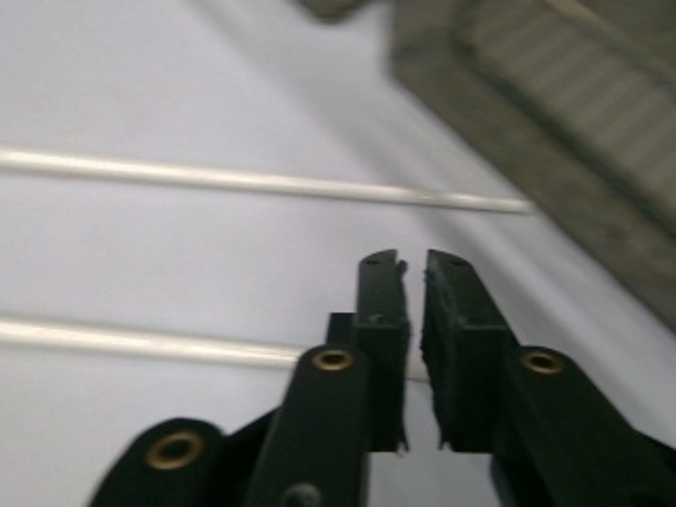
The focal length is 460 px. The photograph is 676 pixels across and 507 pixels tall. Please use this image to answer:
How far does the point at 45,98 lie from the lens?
0.166 m

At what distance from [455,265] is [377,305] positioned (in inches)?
0.85

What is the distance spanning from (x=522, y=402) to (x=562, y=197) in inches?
3.39

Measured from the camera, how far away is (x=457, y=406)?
0.072 meters

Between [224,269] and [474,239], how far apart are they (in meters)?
0.074

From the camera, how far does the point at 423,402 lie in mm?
97

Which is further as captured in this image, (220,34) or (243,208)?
(220,34)

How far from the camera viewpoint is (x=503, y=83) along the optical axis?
0.120 m

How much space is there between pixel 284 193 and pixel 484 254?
2.53 inches

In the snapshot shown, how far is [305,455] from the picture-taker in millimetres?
52

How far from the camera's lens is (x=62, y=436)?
0.120 m

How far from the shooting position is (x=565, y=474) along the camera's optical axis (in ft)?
0.158

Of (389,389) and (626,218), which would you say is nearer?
(389,389)

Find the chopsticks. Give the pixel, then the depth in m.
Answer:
[74, 336], 0.130 m

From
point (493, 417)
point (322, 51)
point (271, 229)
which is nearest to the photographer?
point (493, 417)

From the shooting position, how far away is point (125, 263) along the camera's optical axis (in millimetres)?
139

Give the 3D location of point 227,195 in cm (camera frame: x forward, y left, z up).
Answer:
(14.6, 3.5, 1.8)

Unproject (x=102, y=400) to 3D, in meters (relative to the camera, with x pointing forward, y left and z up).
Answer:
(0.123, 0.061, -0.038)
